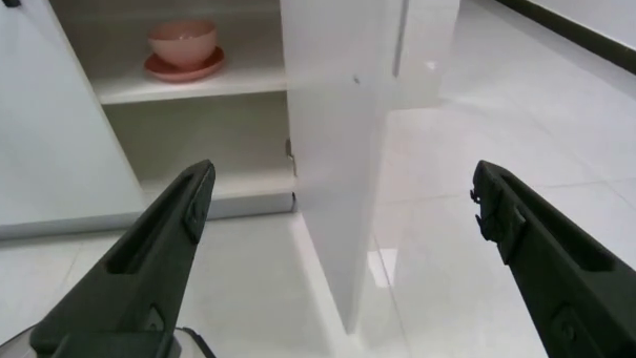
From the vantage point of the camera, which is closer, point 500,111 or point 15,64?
point 15,64

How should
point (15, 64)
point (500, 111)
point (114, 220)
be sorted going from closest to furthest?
point (15, 64), point (114, 220), point (500, 111)

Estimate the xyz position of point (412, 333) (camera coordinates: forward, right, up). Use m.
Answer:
(0.655, 0.182, -0.298)

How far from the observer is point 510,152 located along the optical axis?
1016 mm

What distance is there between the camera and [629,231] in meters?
0.81

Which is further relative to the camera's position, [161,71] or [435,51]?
[435,51]

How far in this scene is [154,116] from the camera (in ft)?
3.06

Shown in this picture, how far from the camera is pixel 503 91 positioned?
4.041 feet

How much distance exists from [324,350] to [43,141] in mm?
691

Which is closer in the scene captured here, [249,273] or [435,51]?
[249,273]

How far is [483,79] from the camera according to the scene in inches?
50.95

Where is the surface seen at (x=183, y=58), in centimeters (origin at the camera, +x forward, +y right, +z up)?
(69.5, -27.2, 24.4)

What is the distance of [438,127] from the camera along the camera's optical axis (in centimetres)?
108.9

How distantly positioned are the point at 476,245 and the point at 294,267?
16.54 inches

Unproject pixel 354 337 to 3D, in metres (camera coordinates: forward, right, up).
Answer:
(0.650, 0.070, -0.303)

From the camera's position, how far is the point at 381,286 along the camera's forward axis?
718 mm

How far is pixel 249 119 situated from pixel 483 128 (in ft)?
2.40

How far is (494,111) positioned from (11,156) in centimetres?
132.1

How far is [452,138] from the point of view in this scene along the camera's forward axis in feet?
3.46

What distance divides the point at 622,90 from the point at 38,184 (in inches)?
72.39

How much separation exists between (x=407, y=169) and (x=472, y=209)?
200 mm

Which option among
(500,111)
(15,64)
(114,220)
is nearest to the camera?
(15,64)

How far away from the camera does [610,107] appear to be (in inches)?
45.93
